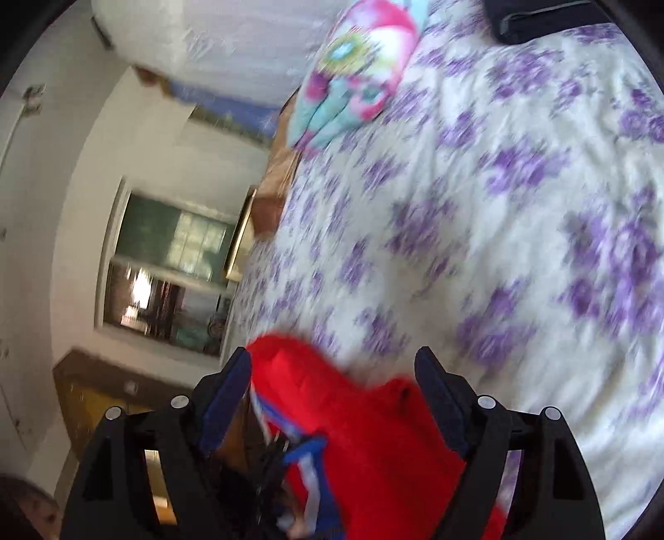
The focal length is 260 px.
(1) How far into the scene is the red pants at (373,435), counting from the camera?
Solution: Approx. 0.152 meters.
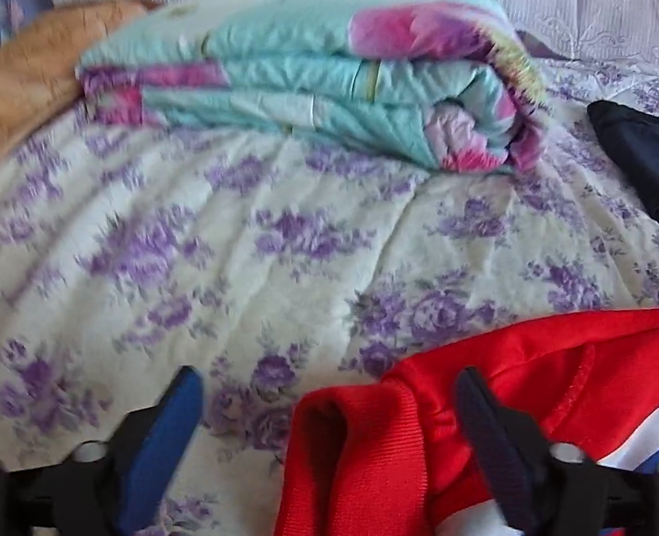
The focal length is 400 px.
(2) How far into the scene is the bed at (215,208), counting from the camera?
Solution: Approx. 0.233 meters.
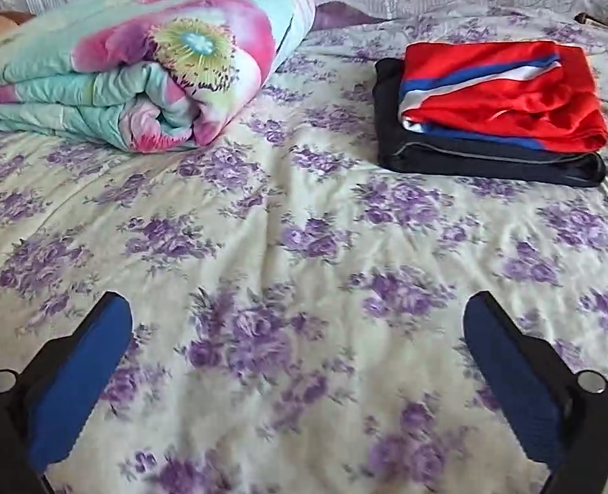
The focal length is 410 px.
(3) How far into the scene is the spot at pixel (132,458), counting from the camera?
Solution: Approx. 0.157 meters.
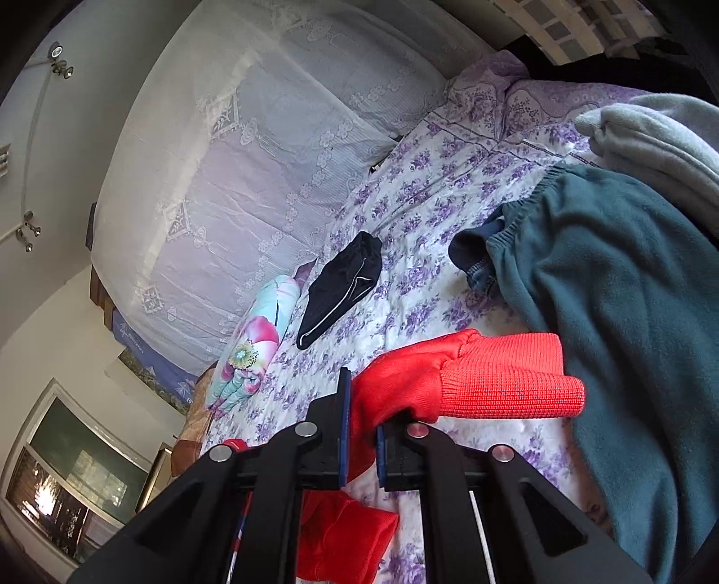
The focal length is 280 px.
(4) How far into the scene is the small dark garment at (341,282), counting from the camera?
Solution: Approx. 0.608 meters.
